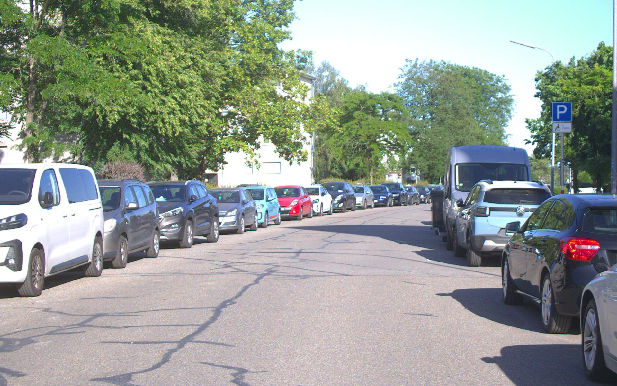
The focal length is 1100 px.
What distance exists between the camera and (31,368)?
30.1ft

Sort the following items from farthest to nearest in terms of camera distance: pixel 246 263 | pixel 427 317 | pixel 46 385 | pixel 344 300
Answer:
pixel 246 263, pixel 344 300, pixel 427 317, pixel 46 385

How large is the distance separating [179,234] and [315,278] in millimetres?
9105

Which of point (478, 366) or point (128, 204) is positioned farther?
point (128, 204)

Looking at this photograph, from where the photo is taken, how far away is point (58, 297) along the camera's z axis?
14.8 meters

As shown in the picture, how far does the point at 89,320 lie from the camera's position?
40.0 feet

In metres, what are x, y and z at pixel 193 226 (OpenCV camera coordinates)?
(-2.68, 0.89, 26.18)

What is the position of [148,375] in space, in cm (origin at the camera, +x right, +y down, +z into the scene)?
(-123, 145, 860)

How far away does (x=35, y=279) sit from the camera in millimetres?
14815

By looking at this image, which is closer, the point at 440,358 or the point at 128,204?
the point at 440,358

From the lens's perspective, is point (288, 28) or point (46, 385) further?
point (288, 28)

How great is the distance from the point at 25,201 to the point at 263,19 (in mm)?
52258

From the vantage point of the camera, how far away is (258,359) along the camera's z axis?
941 centimetres

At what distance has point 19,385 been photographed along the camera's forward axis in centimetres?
818

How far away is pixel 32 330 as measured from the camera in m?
11.5

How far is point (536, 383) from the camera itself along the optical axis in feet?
27.6

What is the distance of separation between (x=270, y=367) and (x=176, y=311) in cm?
421

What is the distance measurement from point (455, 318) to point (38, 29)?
27213 millimetres

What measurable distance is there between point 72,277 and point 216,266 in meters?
2.83

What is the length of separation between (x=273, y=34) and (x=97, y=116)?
1556 cm

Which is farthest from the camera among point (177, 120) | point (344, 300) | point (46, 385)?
point (177, 120)

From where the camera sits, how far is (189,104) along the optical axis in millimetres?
54962

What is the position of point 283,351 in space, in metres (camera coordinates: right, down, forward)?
(-0.20, 1.44, 9.90)
